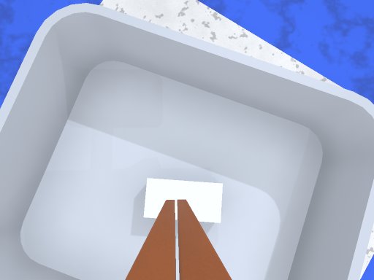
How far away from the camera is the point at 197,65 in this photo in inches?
7.88

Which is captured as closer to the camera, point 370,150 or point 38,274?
point 370,150

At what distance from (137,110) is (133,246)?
4.43 inches

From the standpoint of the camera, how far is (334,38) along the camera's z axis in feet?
0.85

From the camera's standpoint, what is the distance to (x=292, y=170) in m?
0.24

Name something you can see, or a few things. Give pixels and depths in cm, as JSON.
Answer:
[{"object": "bin", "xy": [182, 122], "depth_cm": 24.3}, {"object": "block", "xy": [193, 192], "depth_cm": 21.3}]

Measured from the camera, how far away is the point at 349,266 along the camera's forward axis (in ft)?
0.52

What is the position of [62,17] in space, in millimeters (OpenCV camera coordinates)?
(-78, -77, 178)

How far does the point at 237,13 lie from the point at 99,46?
0.13m

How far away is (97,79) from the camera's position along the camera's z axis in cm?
24.8

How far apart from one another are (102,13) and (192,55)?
6.2 centimetres

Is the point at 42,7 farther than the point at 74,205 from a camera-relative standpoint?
Yes

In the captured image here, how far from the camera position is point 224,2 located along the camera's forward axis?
0.27 metres

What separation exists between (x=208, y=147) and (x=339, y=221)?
10.9 centimetres

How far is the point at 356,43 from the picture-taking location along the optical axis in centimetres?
26.0

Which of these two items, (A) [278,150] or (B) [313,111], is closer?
(B) [313,111]

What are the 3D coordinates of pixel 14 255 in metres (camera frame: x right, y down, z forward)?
(-0.130, 0.087, 0.214)

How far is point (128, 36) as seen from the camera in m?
0.20
